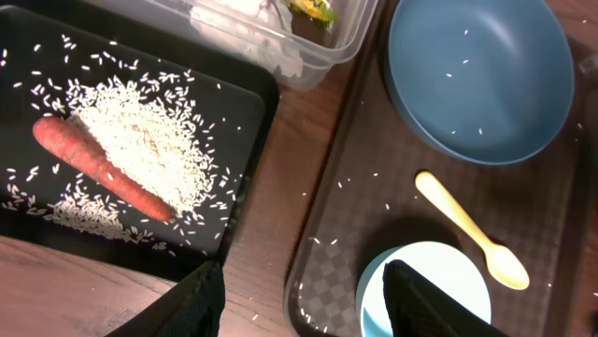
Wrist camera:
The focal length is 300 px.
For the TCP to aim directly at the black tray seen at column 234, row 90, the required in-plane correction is 2.5 inches to the left and 0.5 inches up.
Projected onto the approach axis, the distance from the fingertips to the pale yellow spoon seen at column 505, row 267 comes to 6.6 inches.
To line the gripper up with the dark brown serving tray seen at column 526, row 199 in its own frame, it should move 9.9 inches to the right and 4.2 inches down.
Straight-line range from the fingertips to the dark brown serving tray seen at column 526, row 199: 13.6 inches.
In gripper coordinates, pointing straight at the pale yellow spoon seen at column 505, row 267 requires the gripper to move down.
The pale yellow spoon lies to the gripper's right.
